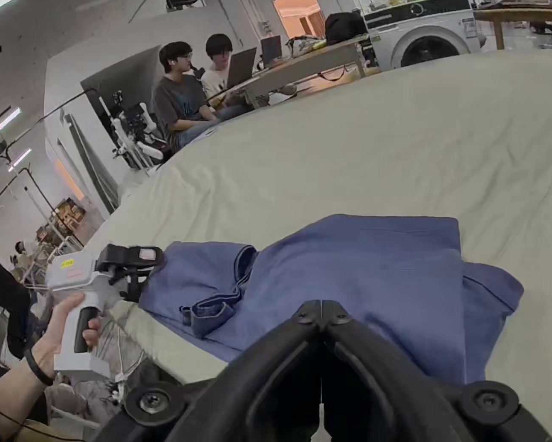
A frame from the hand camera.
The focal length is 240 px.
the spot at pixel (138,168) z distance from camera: 3.564 m.
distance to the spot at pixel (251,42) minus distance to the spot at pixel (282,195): 4.589 m.
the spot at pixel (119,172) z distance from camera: 3.485 m.
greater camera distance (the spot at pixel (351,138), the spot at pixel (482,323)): The spot at pixel (351,138).
